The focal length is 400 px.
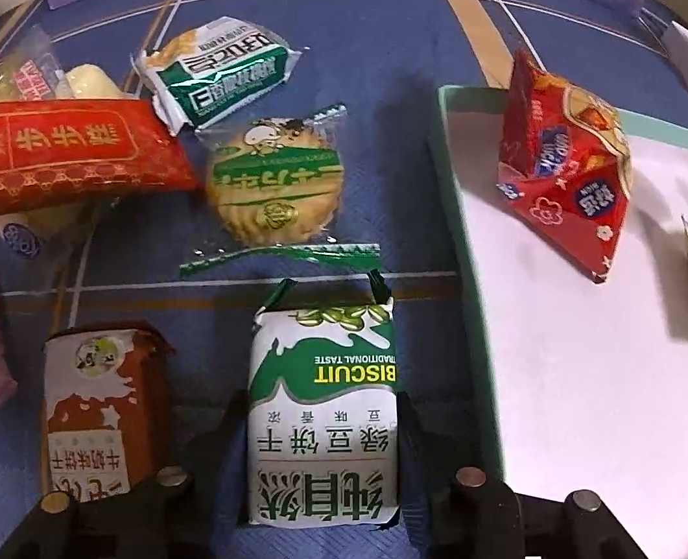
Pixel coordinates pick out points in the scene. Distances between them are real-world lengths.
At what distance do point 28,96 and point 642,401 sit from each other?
28.2 cm

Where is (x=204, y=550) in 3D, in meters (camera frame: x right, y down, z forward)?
(-0.025, 0.050, 0.058)

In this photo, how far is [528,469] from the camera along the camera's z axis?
116mm

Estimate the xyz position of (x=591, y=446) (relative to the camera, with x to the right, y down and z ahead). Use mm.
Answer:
(94, 61, 119)

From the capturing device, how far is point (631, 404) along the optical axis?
0.408 feet

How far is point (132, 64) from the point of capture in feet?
0.634

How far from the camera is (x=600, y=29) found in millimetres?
238

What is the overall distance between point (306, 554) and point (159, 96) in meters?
0.183

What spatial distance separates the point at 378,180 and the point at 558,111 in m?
0.078

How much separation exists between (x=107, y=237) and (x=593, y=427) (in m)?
0.209

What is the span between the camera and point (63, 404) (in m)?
0.097

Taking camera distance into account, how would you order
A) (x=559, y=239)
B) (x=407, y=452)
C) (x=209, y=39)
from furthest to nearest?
(x=209, y=39), (x=559, y=239), (x=407, y=452)

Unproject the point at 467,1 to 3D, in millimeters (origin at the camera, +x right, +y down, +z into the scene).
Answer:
(93, -202, 228)

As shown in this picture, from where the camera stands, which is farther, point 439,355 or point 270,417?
point 439,355

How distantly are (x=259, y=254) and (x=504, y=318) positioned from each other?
0.307ft

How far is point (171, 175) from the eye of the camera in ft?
0.457

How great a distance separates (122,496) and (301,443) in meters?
0.046

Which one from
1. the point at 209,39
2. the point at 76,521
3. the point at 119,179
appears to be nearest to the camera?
the point at 76,521

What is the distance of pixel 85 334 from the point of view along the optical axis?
106mm

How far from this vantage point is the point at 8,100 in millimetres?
106

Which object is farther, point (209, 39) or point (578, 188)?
point (209, 39)

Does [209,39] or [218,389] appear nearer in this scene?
[218,389]

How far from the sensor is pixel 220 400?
0.410ft
